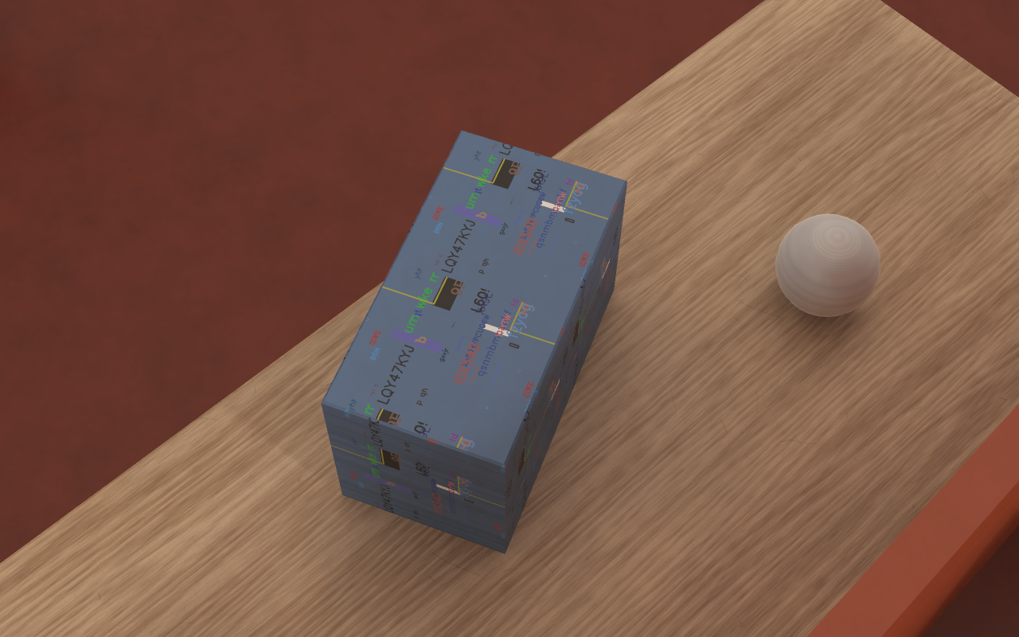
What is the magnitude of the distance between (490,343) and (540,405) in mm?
28

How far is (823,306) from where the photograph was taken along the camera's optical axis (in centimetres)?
54.0

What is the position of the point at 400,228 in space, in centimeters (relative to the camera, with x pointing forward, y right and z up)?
(154.4, -11.9, 9.8)

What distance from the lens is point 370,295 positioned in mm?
568

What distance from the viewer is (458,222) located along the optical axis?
497 millimetres

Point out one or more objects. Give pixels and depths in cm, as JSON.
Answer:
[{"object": "box", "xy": [476, 340], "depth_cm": 47.2}]

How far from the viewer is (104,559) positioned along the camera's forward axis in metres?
0.509

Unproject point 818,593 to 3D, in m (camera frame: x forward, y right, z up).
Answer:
(0.503, 0.109, -0.097)

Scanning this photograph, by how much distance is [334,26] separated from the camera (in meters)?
1.696

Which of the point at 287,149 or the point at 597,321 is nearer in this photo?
the point at 597,321

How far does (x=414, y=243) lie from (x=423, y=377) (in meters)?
0.053

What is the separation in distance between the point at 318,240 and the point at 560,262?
1.073m

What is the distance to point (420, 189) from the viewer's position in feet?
5.154

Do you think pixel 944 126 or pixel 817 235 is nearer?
pixel 817 235

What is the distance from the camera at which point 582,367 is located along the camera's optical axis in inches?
21.68

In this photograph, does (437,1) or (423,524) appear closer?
(423,524)

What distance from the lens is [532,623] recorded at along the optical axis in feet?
1.631

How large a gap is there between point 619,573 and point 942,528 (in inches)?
9.34
